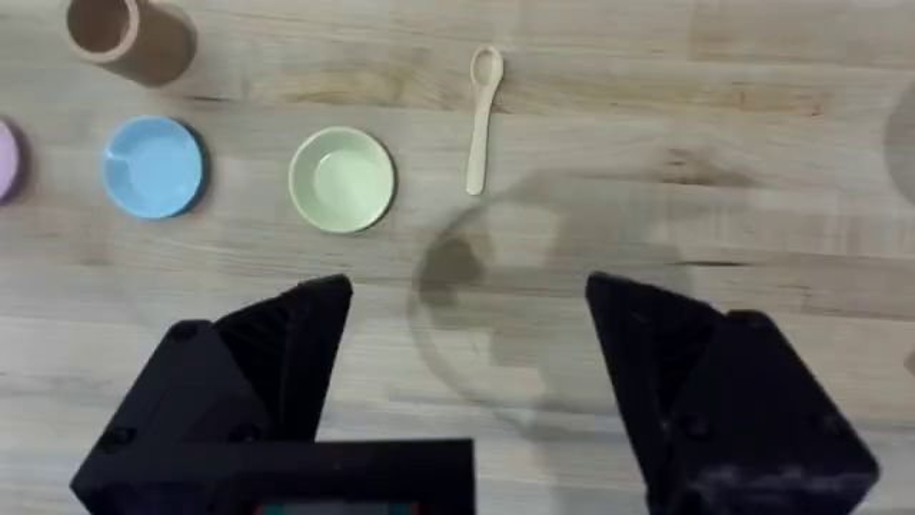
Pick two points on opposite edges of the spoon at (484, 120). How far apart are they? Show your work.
Actual size ≈ 10.8 cm
Edge pixels: (482, 192), (488, 47)
Size in the image = √((488 − 482)² + (192 − 47)²) = 145 px
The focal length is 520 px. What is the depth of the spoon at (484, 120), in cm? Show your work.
Depth = focal length × actual size / size in the image = 520 × 10.8 / 145 = 38.7 cm
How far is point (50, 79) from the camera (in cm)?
41.0
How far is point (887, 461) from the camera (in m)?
0.389
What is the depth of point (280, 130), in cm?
40.2
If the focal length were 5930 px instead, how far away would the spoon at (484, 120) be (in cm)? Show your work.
Depth = focal length × actual size / size in the image = 5930 × 10.8 / 145 = 441.7 cm
